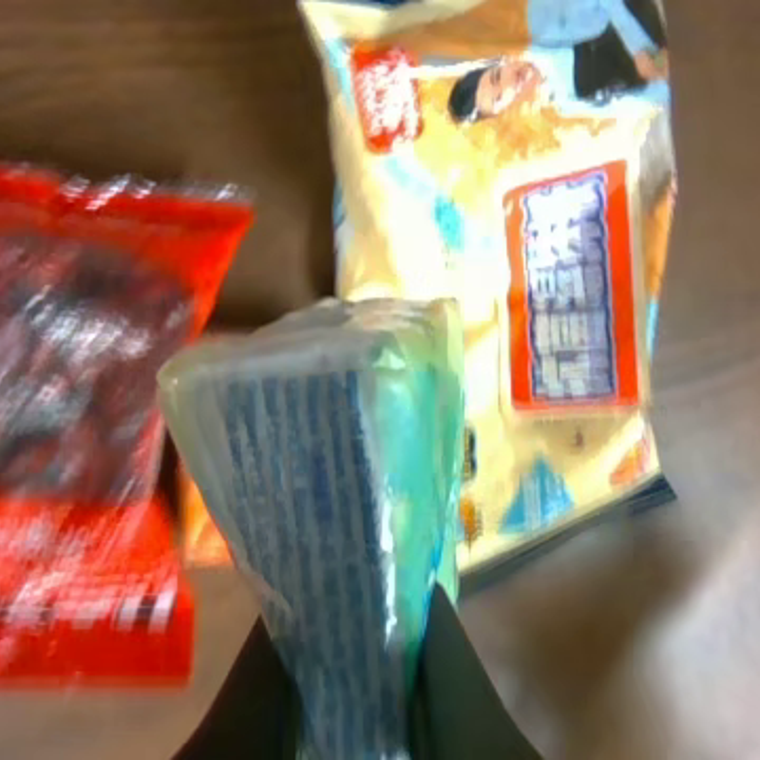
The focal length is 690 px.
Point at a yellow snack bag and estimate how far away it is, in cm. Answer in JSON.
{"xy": [501, 138], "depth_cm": 20.0}
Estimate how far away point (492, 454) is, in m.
0.243
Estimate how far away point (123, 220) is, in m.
0.196
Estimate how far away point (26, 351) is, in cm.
19.1
